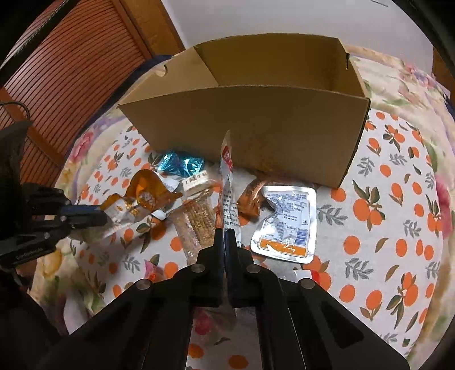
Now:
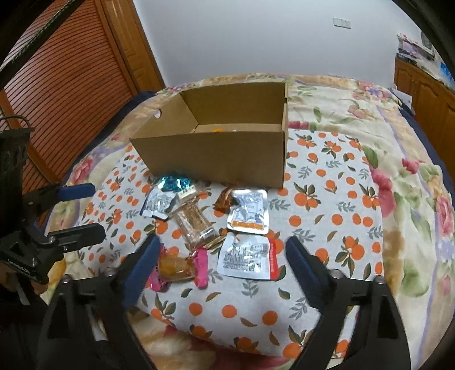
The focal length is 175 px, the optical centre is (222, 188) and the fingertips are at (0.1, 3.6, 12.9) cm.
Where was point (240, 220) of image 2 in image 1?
[273, 238]
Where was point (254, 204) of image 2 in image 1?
[297, 213]
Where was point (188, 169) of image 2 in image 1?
[199, 146]
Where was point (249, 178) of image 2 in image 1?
[293, 165]
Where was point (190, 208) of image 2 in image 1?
[197, 210]
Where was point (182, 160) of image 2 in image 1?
[192, 131]
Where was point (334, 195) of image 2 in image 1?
[400, 209]
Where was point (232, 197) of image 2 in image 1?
[263, 198]
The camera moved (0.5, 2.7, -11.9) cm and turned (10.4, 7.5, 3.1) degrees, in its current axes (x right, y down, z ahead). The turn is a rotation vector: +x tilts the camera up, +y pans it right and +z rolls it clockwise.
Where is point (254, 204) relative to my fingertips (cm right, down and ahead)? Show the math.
Same point in image 1: (297, 213)
Lens distortion: small
With the camera's turn undone = (297, 213) rotated by (-10.4, -7.5, -3.1) degrees = (276, 241)
Disparity in y = 241 - 204 = 37 px
Pixels from centre = 241 - 188 = 53 px
Depth = (focal length · move down - pixels from centre · move ahead) / disparity = (175 · 2.7 - 53 · (-11.9)) / 37 = (472.5 - (-630.7)) / 37 = 1103.2 / 37 = 29.8 cm
Right of the camera = (x - centre x) · depth / focal length = (254 - 222) · 29.8 / 175 = 5.4 cm
Down from the camera = (y - centre y) · depth / focal length = (204 - 188) · 29.8 / 175 = 2.7 cm
Offset = (right, down, depth) - fingertips = (5.4, 2.7, 29.8) - (0.1, 3.6, 12.9) = (5.3, -0.9, 16.9) cm
Would the fingertips close on that exact spot? no
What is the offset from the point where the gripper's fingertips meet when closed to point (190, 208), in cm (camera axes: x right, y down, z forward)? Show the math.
Same point in image 1: (197, 210)
Lens distortion: small
With the camera's turn undone = (197, 210) rotated by (-10.4, -7.5, -3.1) degrees = (174, 247)
Disparity in y = 247 - 208 = 39 px
Pixels from centre = 247 - 188 = 59 px
Depth = (focal length · move down - pixels from centre · move ahead) / disparity = (175 · 2.7 - 59 · (-11.9)) / 39 = (472.5 - (-702.1)) / 39 = 1174.6 / 39 = 30.1 cm
Right of the camera ≈ -5.7 cm
Down from the camera ≈ 3.4 cm
Offset = (right, down, depth) - fingertips = (-5.7, 3.4, 30.1) - (0.1, 3.6, 12.9) = (-5.8, -0.2, 17.2) cm
Would the fingertips close on that exact spot? no
